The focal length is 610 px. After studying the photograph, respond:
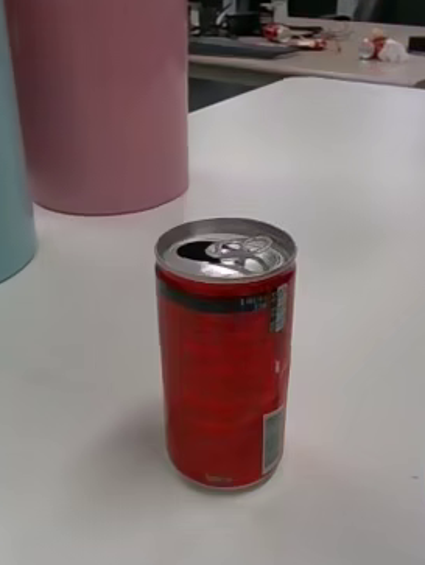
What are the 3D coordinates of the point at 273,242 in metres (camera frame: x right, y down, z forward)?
(0.023, -0.015, 0.229)

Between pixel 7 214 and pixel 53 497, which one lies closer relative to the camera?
pixel 53 497

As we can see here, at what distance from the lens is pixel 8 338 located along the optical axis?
1.181 feet

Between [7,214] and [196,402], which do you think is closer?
[196,402]

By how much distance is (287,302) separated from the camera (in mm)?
222

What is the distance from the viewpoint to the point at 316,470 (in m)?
0.263

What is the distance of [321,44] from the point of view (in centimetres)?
194.2

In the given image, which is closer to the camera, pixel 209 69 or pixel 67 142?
pixel 67 142

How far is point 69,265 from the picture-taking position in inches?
17.36

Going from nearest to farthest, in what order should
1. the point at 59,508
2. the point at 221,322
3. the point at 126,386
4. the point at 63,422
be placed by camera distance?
the point at 221,322, the point at 59,508, the point at 63,422, the point at 126,386

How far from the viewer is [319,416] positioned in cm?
29.6

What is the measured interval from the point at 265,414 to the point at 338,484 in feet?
0.165

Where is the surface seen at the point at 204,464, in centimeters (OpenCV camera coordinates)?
(-0.3, 7.4, 24.7)

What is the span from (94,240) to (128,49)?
146 mm

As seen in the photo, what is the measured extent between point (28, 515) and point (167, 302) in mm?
107

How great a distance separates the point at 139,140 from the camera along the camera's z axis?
50.0cm

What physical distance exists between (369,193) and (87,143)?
254 mm

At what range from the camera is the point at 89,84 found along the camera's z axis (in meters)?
0.465

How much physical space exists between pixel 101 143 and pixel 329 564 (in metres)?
0.367

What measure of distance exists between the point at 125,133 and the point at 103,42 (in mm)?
70

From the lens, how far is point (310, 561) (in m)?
0.224

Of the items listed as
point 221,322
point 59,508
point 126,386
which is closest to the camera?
point 221,322

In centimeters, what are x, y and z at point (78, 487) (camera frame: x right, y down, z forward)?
(-5.7, 8.7, 25.6)
